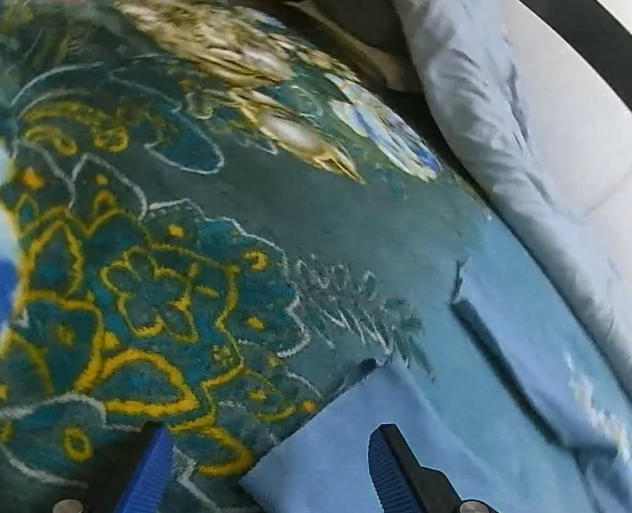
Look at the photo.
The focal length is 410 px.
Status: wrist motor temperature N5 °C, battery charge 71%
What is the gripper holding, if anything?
Nothing that can be seen
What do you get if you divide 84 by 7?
It comes to 12
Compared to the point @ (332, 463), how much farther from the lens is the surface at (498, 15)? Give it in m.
0.549m
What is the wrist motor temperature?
The wrist motor temperature is N5 °C.
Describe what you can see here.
A soft teal and blue fabric with a flower pattern is spread out, with plain light blue cloth on it, bunched grey-blue fabric at the right and two gripper fingers at the bottom.
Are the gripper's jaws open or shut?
Open
